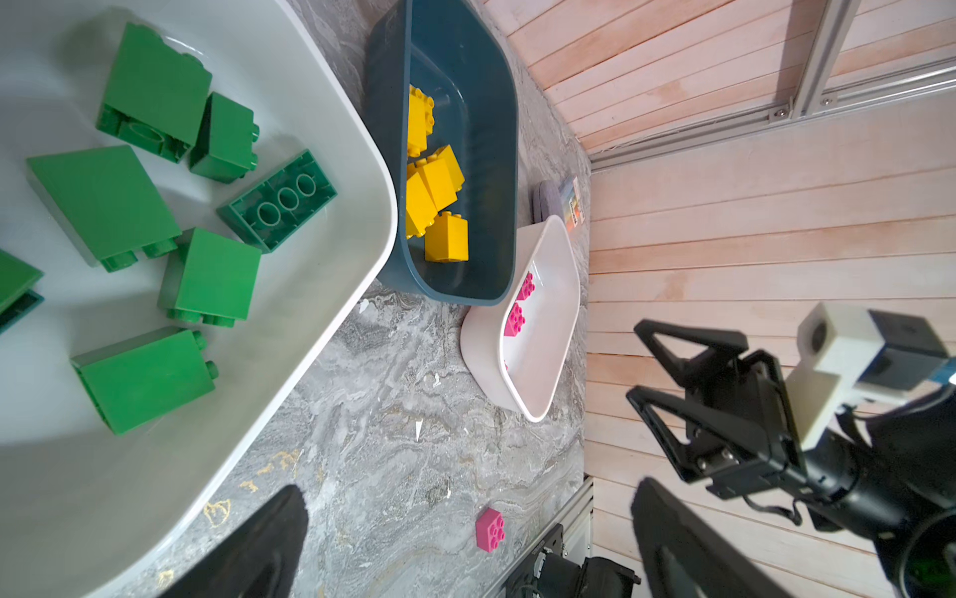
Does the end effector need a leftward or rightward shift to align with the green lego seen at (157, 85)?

left

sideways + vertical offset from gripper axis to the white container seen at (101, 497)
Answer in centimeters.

left by 17 cm and down by 5 cm

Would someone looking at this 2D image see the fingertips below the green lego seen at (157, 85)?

yes

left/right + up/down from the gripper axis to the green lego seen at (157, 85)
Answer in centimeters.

left by 14 cm and up by 10 cm

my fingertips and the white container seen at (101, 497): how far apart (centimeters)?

18 cm

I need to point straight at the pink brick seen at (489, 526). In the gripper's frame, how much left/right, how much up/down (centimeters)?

right by 3 cm and down by 31 cm

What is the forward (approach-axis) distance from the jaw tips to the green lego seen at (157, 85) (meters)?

0.12 m

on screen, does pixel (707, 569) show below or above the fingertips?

below

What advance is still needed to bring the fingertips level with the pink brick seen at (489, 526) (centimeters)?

19 cm

